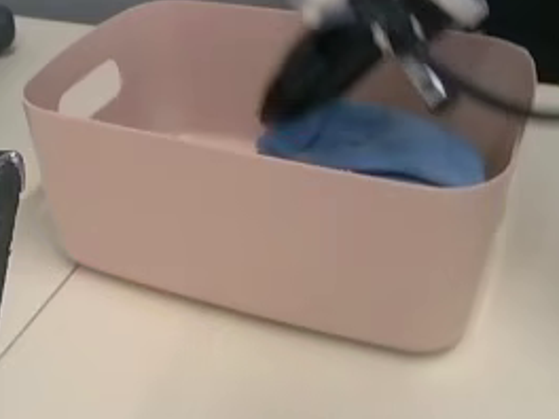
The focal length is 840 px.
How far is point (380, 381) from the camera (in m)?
0.354
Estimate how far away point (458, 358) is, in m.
0.363
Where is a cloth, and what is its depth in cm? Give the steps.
Position in the image: (350, 138)
Endpoints: (282, 123), (482, 161)
Size in the image = sqrt((482 - 282)^2 + (161 - 123)^2) = 204 px
True size: about 9.6 cm
Distance from the camera = focal length * true size / size in the image = 840 * 9.6 / 204 = 39.5 cm
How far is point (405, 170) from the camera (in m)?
0.381
